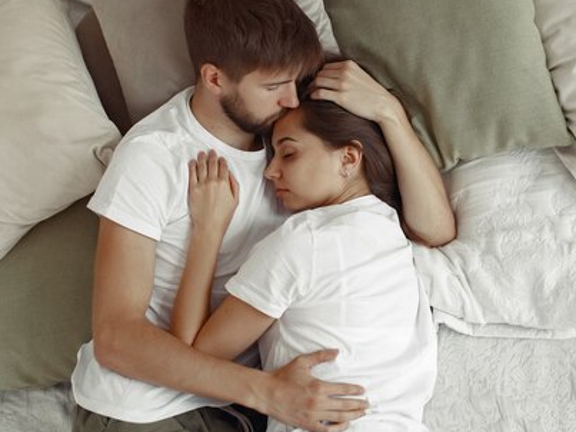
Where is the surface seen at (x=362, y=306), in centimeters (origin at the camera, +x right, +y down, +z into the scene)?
(13, 16, 134)

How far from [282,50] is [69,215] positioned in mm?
578

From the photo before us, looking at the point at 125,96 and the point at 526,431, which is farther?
the point at 125,96

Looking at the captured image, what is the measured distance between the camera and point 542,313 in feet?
4.83

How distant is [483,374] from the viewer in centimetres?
149

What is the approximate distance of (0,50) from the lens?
65.0 inches

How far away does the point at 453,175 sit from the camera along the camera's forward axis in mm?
1641

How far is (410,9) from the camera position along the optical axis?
154 centimetres

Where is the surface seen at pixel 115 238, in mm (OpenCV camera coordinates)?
(-304, 39, 1404)

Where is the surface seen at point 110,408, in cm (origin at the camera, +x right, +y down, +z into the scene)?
(-31, 34, 141)

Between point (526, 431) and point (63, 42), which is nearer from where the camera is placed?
point (526, 431)

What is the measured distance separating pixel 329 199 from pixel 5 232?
0.66 meters

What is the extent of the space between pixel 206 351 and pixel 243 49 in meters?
0.54

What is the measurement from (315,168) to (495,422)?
22.6 inches

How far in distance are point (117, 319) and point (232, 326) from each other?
0.65 ft

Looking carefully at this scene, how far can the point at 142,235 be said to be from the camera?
141cm

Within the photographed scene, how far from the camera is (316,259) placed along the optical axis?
1.33 m

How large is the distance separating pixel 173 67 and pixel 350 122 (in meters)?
0.38

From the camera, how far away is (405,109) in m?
1.58

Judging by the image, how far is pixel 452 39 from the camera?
1513mm
